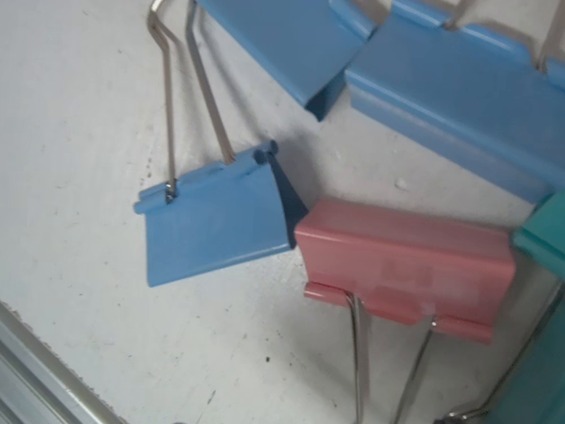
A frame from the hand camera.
[INFO] pixel column 408, row 53 camera range: 83 mm
[INFO] pixel column 94, row 169 depth estimate: 134 mm
[INFO] depth reading for pixel column 431, row 254: 83 mm
[INFO] distance pixel column 324, row 73 to pixel column 431, row 254: 45 mm
